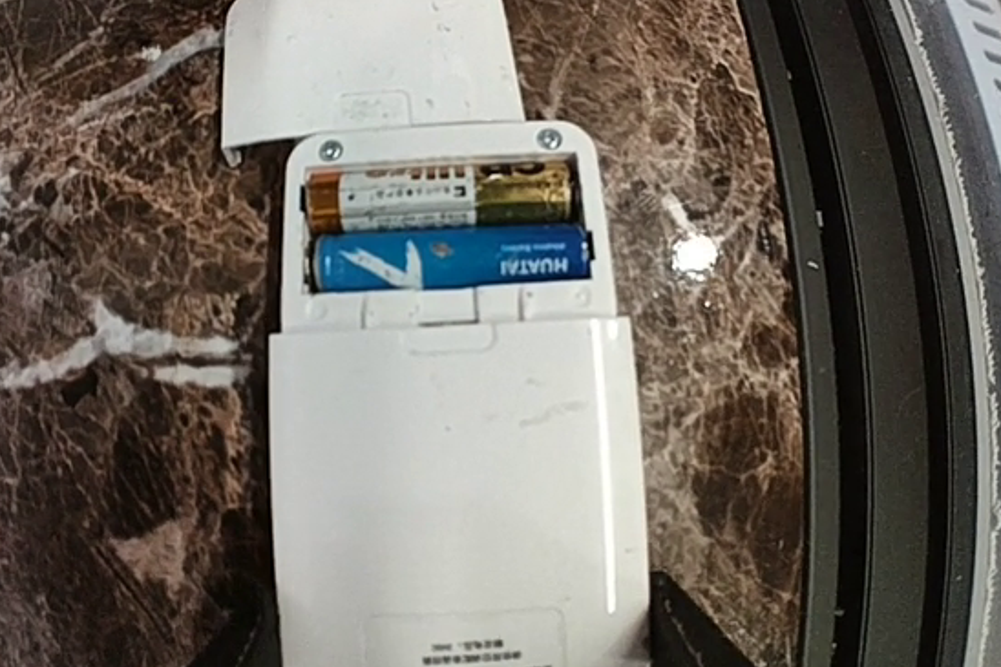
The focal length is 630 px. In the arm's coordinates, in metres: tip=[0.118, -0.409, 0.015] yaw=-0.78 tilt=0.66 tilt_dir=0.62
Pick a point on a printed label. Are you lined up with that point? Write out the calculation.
Printed label: at (495, 662)
Going straight down, the gripper lands at: (469, 608)
Gap right in the picture: about 0.002 m
Gap up in the picture: about -0.004 m
Picture right, in the arm's axes = (cos(yaw), sin(yaw)) = (cos(-0.78), sin(-0.78)) = (0.711, -0.703)
Picture up, in the arm's axes = (-sin(yaw), cos(yaw)) = (0.703, 0.711)
Move = gap right * picture right + gap up * picture up = 0.002 * (0.711, -0.703) + (-0.004) * (0.703, 0.711) = (-0.001, -0.004) m
Target = tip + move = (0.118, -0.409) + (-0.001, -0.004) = (0.117, -0.413) m
Distance to move = sqrt((-0.001)^2 + (-0.004)^2) = 0.004 m
Lined up (within 0.02 m)? 0.004 < 0.02, so yes
